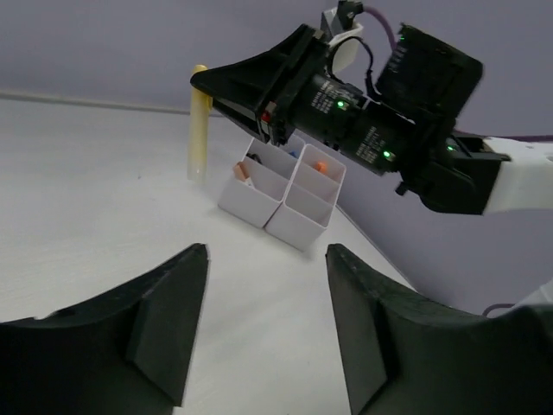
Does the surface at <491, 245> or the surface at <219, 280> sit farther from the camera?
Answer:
the surface at <491, 245>
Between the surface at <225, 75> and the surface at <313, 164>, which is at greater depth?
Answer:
the surface at <313, 164>
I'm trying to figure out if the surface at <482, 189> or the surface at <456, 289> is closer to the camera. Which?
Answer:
the surface at <482, 189>
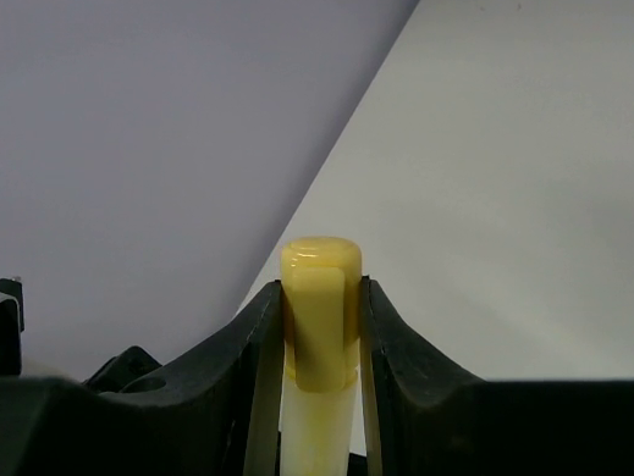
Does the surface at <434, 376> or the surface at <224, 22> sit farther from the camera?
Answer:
the surface at <224, 22>
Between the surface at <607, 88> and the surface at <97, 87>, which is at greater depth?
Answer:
the surface at <97, 87>
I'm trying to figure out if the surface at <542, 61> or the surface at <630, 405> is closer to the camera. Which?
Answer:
the surface at <630, 405>
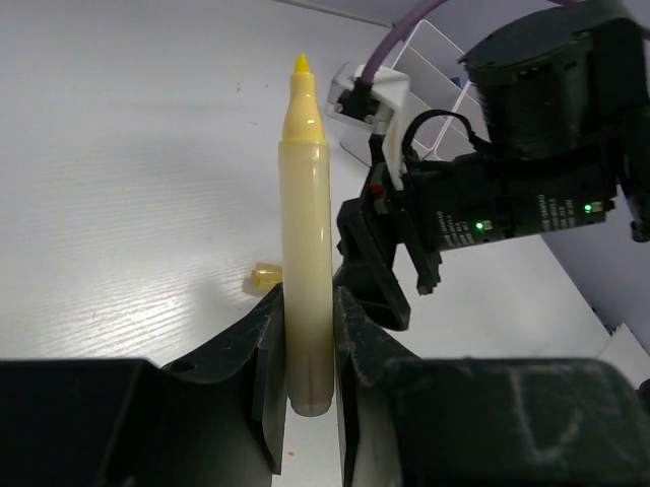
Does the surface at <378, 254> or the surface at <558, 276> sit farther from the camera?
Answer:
the surface at <558, 276>
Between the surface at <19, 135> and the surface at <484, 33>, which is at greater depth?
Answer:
the surface at <484, 33>
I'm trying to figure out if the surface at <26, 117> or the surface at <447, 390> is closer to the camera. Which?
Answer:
the surface at <447, 390>
